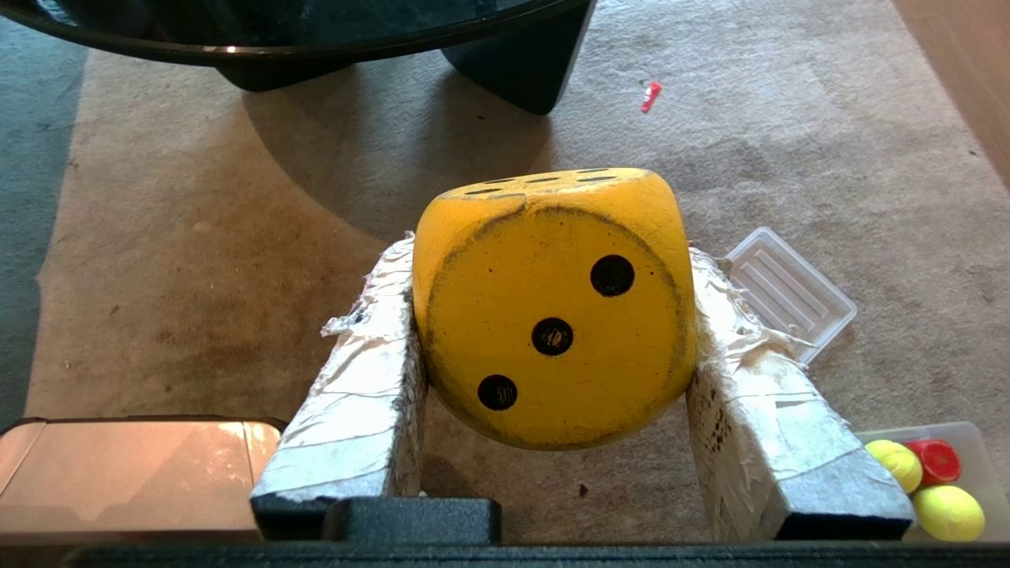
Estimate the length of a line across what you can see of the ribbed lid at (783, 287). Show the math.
Actual size ≈ 18.9 cm
Opposite edges: (740, 242), (833, 338)
Size in pixels = √((833 - 740)² + (338 - 242)²) = 134 px
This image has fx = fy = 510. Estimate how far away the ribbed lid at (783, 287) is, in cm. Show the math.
Depth = focal length · actual size / size in pixels = 510 · 18.9 / 134 = 71.9 cm
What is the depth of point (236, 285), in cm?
80.9
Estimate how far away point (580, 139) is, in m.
0.897
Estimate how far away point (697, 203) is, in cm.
82.6
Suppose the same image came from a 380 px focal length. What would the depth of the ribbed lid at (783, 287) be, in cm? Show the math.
Depth = focal length · actual size / size in pixels = 380 · 18.9 / 134 = 53.6 cm
